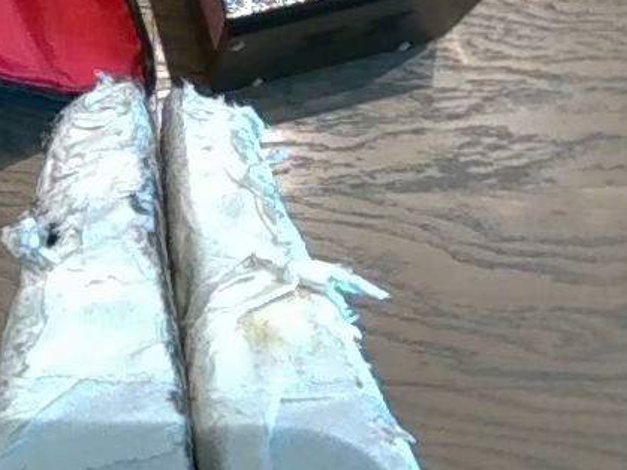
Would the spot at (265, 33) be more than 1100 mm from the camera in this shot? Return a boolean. False
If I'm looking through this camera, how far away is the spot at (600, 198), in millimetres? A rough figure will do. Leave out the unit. 668
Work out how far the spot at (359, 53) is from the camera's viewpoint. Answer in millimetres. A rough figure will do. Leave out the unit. 614
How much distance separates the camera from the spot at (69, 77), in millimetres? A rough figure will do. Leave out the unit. 566
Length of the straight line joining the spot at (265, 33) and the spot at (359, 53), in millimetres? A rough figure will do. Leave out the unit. 114
